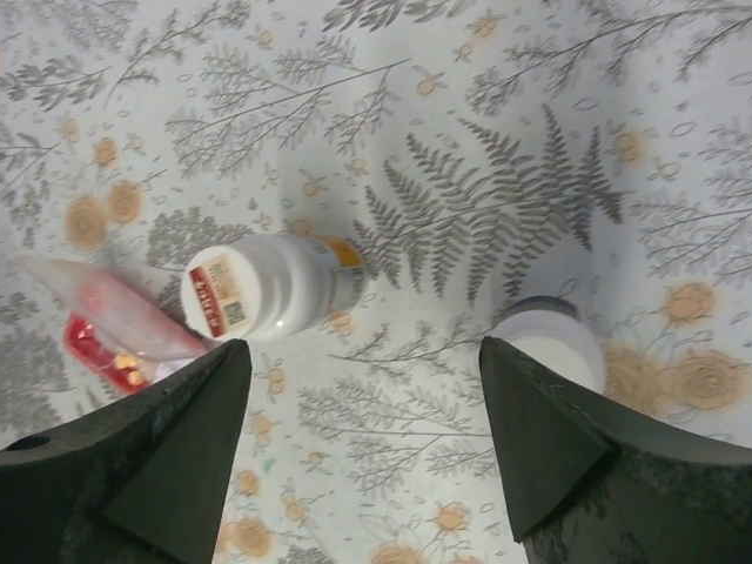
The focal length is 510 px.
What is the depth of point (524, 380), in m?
0.108
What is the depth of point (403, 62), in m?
0.281
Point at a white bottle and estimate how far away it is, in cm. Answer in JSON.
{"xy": [269, 282], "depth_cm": 20.5}
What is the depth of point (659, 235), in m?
0.246
